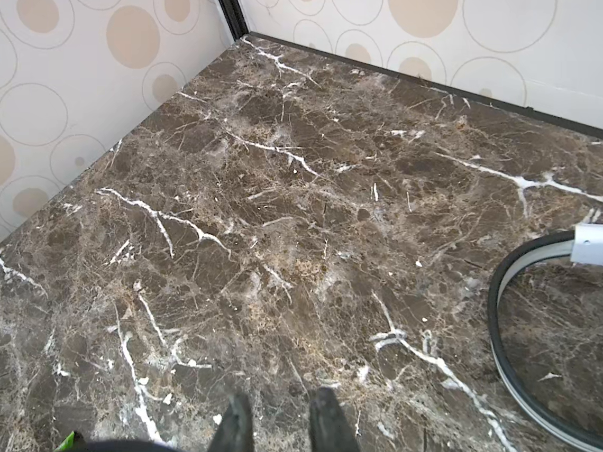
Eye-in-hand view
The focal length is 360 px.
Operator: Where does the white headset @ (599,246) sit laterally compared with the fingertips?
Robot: It's 27.0 centimetres to the right.
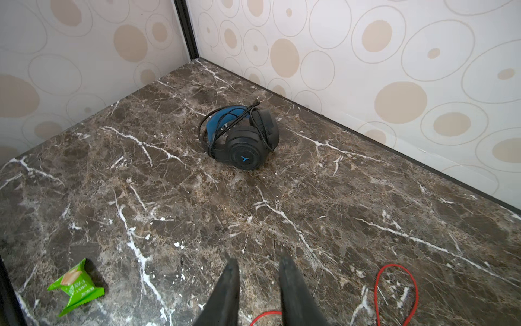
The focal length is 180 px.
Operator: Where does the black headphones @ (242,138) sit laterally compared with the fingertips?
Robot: It's 3.3 centimetres to the left.
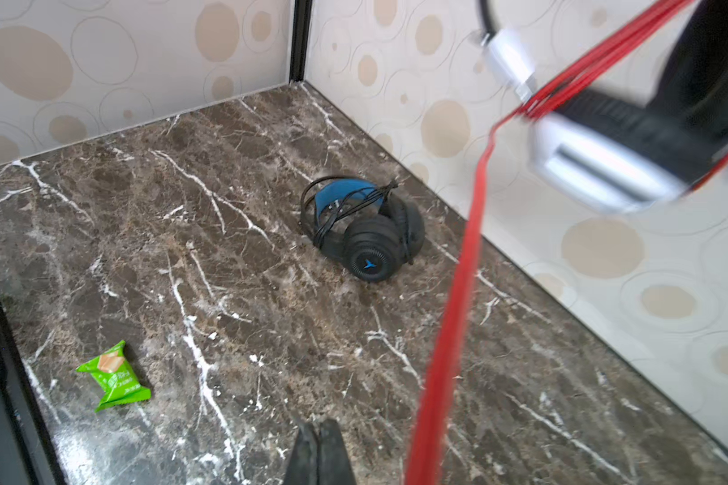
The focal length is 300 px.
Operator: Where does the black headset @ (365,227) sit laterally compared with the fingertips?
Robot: It's 7.1 centimetres to the right.
